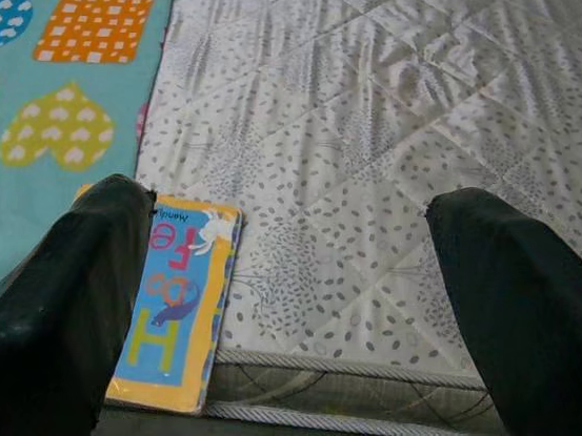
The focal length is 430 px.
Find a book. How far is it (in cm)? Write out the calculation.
Position in the image: (163, 372)
Opposite edges: (153, 407), (199, 202)
Size in pixels = sqrt((199 - 153)^2 + (407 - 202)^2) = 210 px
True size: about 17.7 cm
Depth = focal length * true size / size in pixels = 430 * 17.7 / 210 = 36.2 cm
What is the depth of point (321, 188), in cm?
43.8
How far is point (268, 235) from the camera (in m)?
0.41
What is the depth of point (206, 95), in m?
0.50
